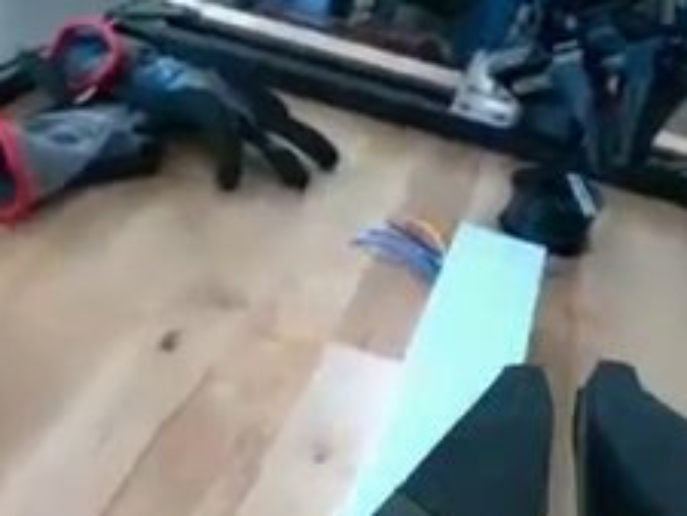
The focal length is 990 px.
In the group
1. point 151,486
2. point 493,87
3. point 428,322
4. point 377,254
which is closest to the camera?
point 151,486

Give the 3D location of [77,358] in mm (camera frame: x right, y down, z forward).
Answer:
(-123, 47, 483)

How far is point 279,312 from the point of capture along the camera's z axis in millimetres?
546

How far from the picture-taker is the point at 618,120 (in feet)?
1.996

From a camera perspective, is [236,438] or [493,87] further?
[493,87]

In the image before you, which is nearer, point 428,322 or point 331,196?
point 428,322

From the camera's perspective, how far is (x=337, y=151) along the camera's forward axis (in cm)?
72.0

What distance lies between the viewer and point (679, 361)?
1.873 feet

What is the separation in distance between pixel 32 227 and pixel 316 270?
0.160 m

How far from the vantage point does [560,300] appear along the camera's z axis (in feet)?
2.014

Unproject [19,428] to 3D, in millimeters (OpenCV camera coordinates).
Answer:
(-134, 72, 435)

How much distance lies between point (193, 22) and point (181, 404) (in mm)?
502

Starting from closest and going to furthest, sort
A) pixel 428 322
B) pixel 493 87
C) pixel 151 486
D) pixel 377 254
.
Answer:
pixel 151 486 < pixel 428 322 < pixel 377 254 < pixel 493 87

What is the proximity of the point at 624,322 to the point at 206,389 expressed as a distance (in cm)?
27.1

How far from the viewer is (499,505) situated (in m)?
0.071

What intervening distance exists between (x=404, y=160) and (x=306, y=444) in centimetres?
35.0

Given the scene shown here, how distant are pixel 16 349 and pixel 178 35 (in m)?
0.428

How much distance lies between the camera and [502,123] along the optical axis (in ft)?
2.626

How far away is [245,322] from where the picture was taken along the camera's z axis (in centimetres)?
53.4

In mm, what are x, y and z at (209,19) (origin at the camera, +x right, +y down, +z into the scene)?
(-116, -212, 896)

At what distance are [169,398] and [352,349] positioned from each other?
0.105 metres

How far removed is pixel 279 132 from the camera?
70.9cm

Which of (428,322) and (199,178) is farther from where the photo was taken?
(199,178)
